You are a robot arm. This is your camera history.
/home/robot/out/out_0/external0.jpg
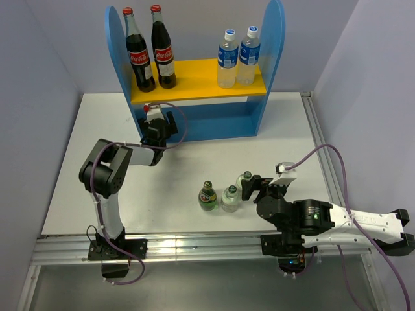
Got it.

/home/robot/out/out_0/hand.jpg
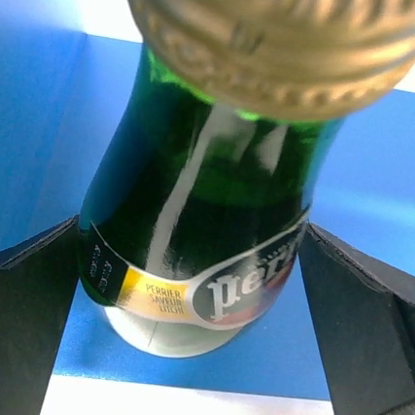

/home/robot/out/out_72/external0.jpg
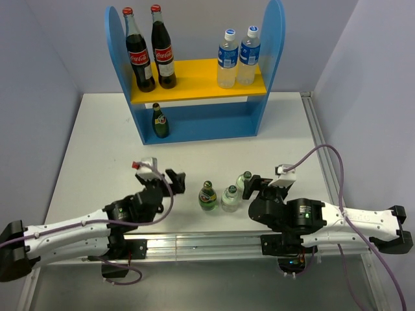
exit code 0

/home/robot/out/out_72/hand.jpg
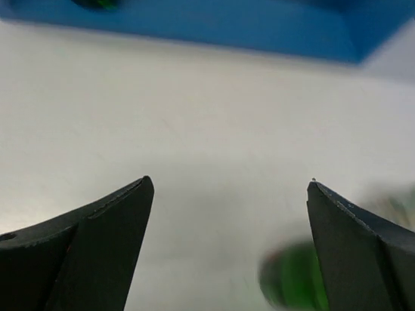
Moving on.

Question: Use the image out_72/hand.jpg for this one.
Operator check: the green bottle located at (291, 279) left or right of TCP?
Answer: Right

